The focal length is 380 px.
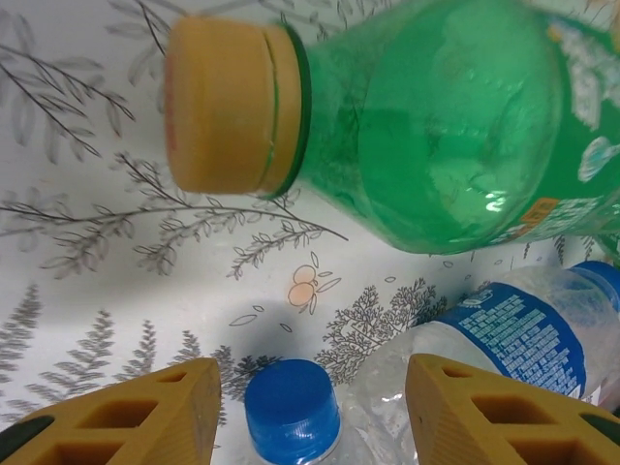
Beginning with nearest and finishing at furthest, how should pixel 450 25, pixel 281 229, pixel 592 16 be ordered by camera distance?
pixel 450 25, pixel 281 229, pixel 592 16

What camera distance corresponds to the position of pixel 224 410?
13.9cm

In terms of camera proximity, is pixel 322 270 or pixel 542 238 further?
pixel 322 270

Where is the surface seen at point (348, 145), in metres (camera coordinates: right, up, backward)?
(0.008, 0.016, -0.070)

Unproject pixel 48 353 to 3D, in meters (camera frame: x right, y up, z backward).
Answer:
(-0.069, -0.032, -0.101)

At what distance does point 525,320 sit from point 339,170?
123 millimetres

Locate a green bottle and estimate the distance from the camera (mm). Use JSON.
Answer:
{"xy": [436, 127], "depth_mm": 68}

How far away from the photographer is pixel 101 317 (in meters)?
0.104

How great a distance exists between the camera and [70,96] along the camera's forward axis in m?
0.082

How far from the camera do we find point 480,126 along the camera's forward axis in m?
0.069

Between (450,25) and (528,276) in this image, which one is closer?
(450,25)

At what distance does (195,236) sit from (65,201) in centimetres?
3.3

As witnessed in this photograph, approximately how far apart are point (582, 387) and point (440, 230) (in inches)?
5.05

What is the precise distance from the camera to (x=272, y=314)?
0.133 meters

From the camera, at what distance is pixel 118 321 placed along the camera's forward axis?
4.21 inches

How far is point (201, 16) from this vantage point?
89 millimetres

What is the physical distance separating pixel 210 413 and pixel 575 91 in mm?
100

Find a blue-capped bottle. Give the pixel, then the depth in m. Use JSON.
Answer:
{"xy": [292, 416], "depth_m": 0.113}

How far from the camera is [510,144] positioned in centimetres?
7.0
